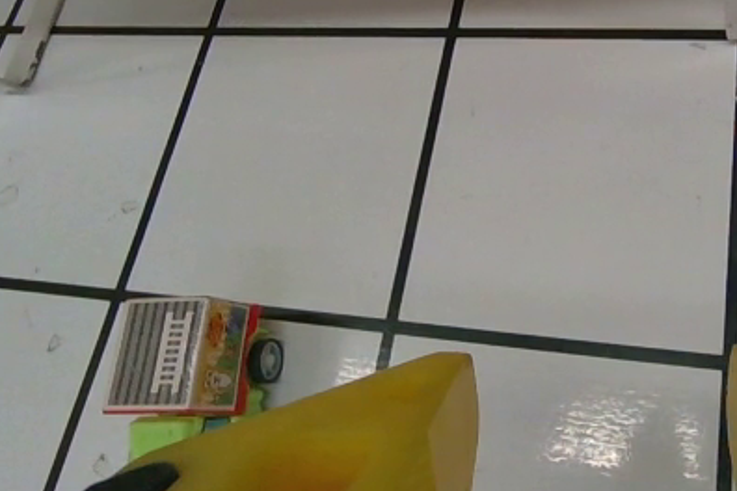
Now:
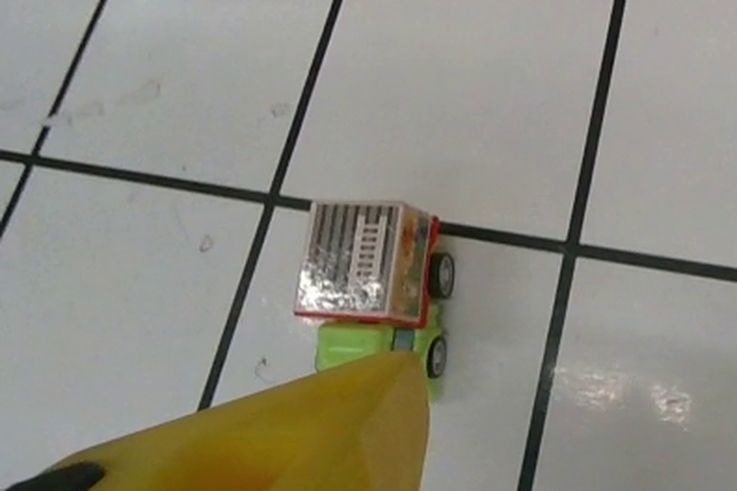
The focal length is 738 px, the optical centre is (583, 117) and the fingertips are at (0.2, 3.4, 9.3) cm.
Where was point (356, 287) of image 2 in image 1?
[161, 382]
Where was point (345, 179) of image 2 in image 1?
[185, 271]
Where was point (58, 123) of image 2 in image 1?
out of view
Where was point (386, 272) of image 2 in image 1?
[189, 365]
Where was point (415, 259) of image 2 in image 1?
[228, 349]
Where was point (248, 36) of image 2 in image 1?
[102, 137]
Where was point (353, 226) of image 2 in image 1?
[162, 323]
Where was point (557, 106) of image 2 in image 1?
[381, 188]
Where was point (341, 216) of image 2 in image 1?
[151, 314]
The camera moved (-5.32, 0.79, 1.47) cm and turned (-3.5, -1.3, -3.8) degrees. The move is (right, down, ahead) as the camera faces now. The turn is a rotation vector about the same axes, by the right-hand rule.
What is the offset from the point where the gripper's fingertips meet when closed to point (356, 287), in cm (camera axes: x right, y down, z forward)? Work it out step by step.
Same point in image 1: (161, 382)
Lens distortion: small
With the camera's turn undone = (161, 382) rotated by (3.5, 1.3, 3.8) degrees = (176, 302)
Shift in x = 176 - 356 = -180 px
Pixels from centre = 176 - 583 = -407 px
Depth = (focal length × move right - pixels from centre × move ahead) / shift = (738 × (-5.32) - (-407) × 1.47) / (-180) = (-3926.16 - (-598.29)) / (-180) = -3327.87 / (-180) = 18.5 cm
Right of the camera = (x - centre x) × depth / focal length = (356 - 583) × 18.5 / 738 = -5.7 cm
Down from the camera = (y - centre y) × depth / focal length = (287 - 117) × 18.5 / 738 = 4.3 cm
Offset = (right, down, depth) - fingertips = (-5.7, 4.3, 18.5) - (0.2, 3.4, 9.3) = (-5.9, 0.9, 9.2) cm
If I closed now, would that point be between the fingertips? no
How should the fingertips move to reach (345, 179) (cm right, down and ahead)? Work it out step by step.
Same point in image 1: (185, 271)
Lens distortion: small
With the camera's turn undone = (185, 271) rotated by (3.5, 1.3, 3.8) degrees = (202, 198)
Shift in x = 202 - 345 = -143 px
Pixels from centre = 202 - 583 = -381 px
Depth = (focal length × move right - pixels from centre × move ahead) / shift = (738 × (-5.32) - (-381) × 1.47) / (-143) = (-3926.16 - (-560.07)) / (-143) = -3366.09 / (-143) = 23.5 cm
Right of the camera = (x - centre x) × depth / focal length = (345 - 583) × 23.5 / 738 = -7.6 cm
Down from the camera = (y - centre y) × depth / focal length = (179 - 117) × 23.5 / 738 = 2.0 cm
Offset = (right, down, depth) - fingertips = (-7.6, 2.0, 23.5) - (0.2, 3.4, 9.3) = (-7.8, -1.4, 14.2) cm
If I closed now, would that point be between the fingertips? no
